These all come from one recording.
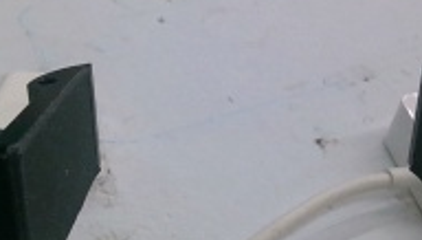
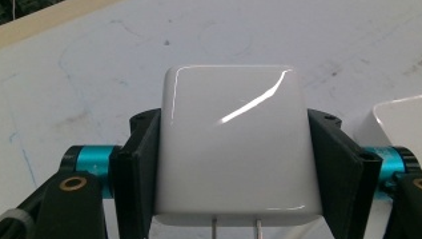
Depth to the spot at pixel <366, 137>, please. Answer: Approximately 0.189 m
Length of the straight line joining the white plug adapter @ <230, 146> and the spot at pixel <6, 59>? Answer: Approximately 0.287 m
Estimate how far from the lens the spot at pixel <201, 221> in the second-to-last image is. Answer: Approximately 0.215 m
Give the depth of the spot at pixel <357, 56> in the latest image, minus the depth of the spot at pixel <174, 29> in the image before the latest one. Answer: -0.090 m
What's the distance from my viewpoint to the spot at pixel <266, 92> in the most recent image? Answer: Approximately 0.087 m
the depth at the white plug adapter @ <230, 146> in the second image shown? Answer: Approximately 0.079 m
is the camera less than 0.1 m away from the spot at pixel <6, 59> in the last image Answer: No
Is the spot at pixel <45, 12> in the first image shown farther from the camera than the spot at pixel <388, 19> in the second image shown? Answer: Yes
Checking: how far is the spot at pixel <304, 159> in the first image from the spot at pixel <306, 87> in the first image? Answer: Approximately 0.066 m
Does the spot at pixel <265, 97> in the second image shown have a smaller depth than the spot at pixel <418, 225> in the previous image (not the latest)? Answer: Yes
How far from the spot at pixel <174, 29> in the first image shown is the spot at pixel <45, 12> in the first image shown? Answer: Approximately 0.097 m
